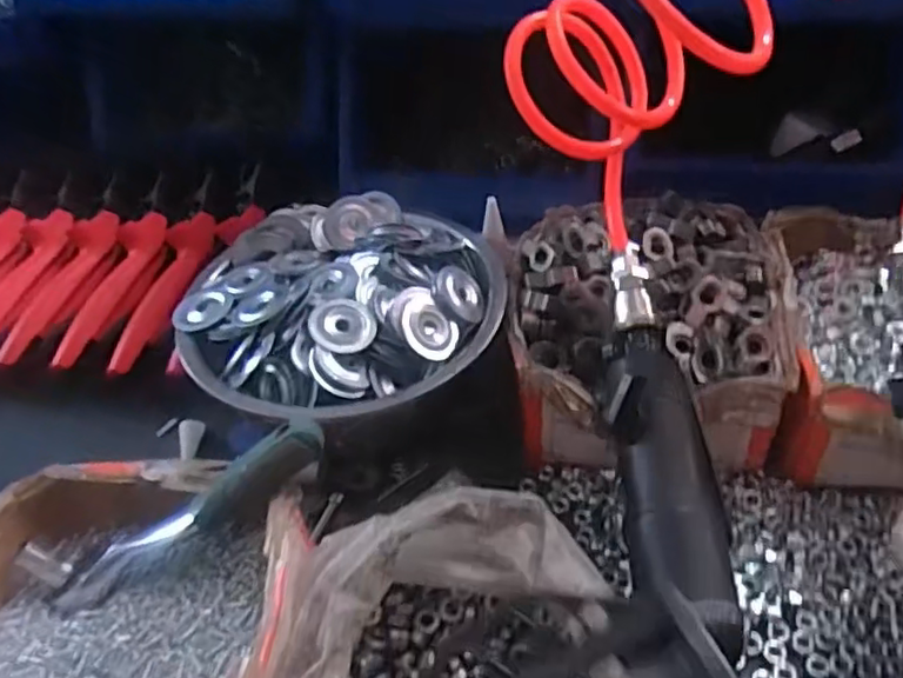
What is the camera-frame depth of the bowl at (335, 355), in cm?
45.7
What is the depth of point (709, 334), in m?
0.396
